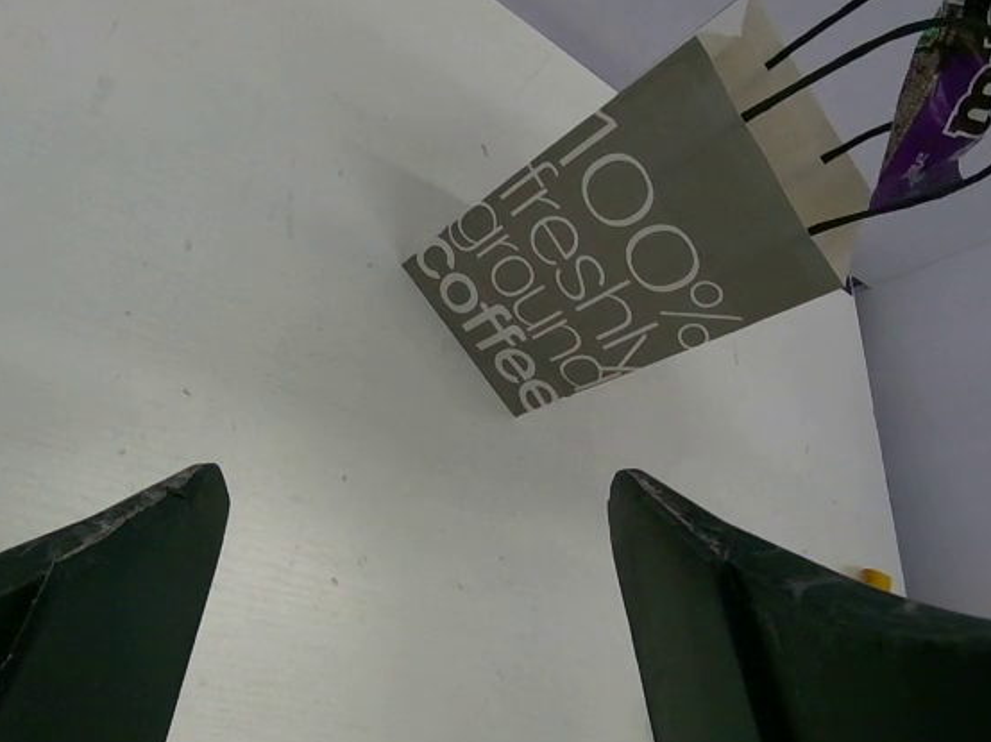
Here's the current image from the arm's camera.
From the wrist camera view, how far is the purple snack from the fingertips? 28.6 centimetres
